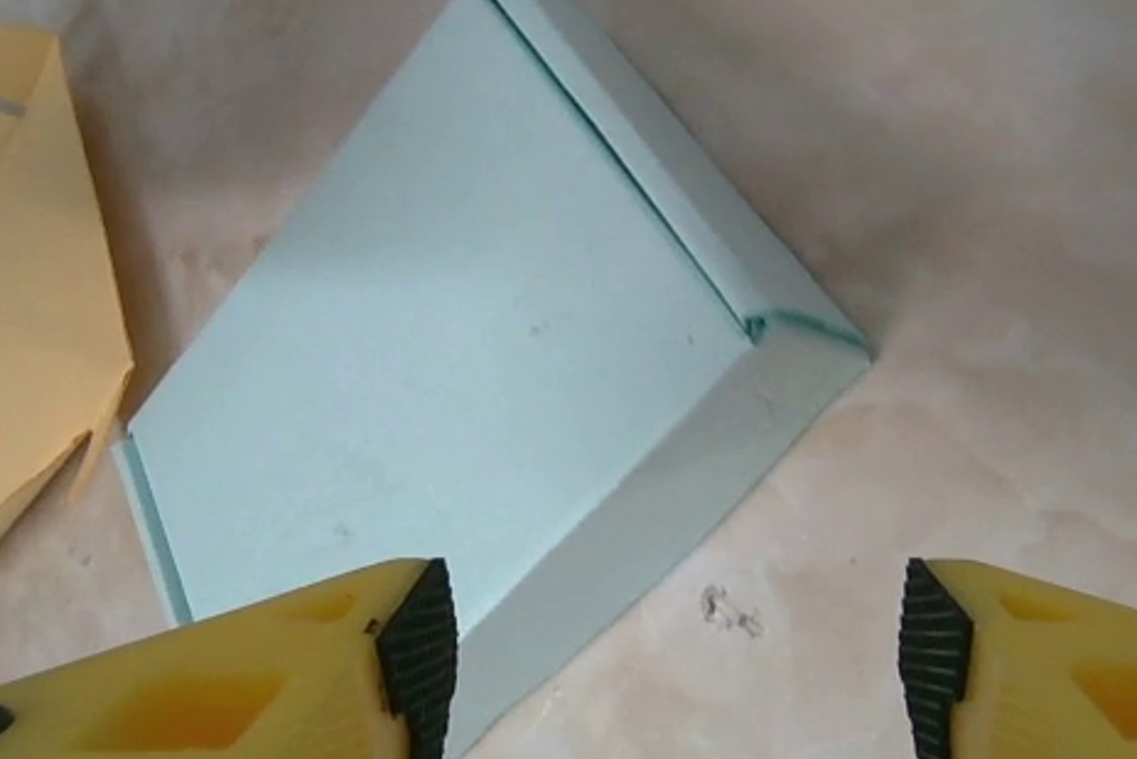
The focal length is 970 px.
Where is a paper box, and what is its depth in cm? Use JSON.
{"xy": [480, 332], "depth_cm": 17.7}
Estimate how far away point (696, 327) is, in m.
0.153
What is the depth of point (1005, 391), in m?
0.167
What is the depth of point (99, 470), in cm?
31.0
